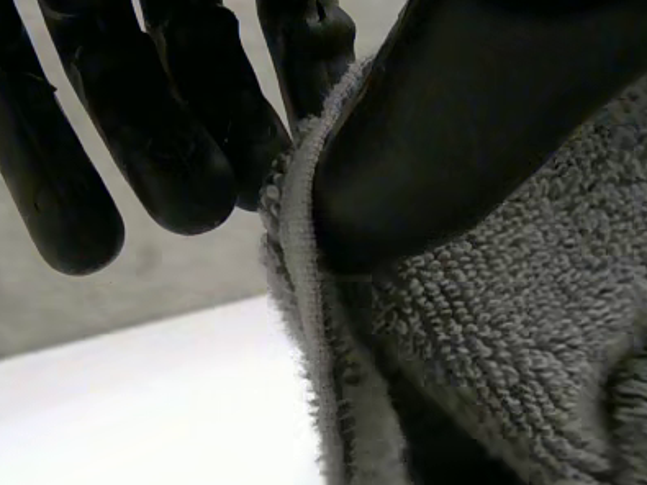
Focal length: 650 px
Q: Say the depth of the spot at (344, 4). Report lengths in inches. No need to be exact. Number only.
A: 34
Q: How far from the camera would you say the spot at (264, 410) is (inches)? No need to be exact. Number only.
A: 17
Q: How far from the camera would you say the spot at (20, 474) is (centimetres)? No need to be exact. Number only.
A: 36
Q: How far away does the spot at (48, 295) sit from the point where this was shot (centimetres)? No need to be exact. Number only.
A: 61
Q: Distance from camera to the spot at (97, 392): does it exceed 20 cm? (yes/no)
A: yes
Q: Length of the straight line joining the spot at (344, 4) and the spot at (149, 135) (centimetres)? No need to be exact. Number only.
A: 80
